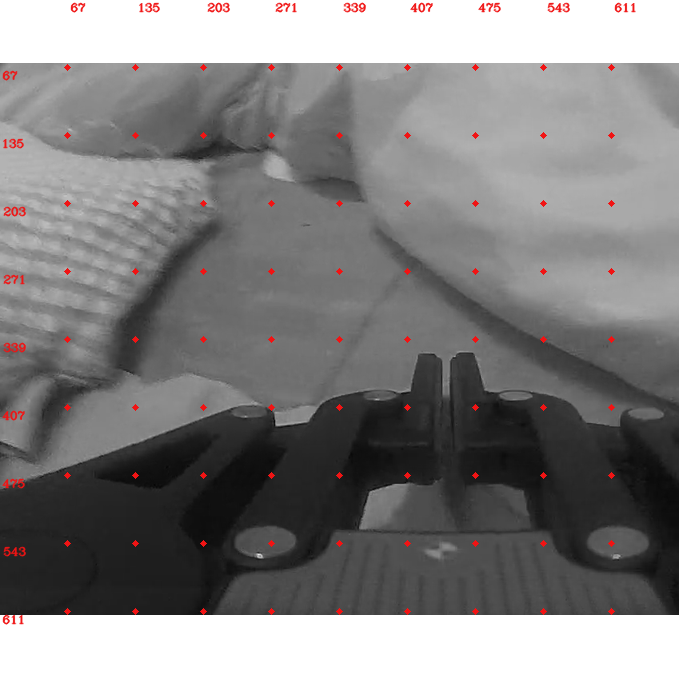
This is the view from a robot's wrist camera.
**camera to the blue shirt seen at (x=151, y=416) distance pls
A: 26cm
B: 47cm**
A

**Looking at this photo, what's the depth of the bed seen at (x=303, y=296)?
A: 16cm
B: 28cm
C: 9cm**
B

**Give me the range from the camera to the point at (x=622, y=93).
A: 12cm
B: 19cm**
B

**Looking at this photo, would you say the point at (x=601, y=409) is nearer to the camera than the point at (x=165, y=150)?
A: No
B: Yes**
B

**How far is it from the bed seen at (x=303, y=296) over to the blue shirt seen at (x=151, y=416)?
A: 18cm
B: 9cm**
B

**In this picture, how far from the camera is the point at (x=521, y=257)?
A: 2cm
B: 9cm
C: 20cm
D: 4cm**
C

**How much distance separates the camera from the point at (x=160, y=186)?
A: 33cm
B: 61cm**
A

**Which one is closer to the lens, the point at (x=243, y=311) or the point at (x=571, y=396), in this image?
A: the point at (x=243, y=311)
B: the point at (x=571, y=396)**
B

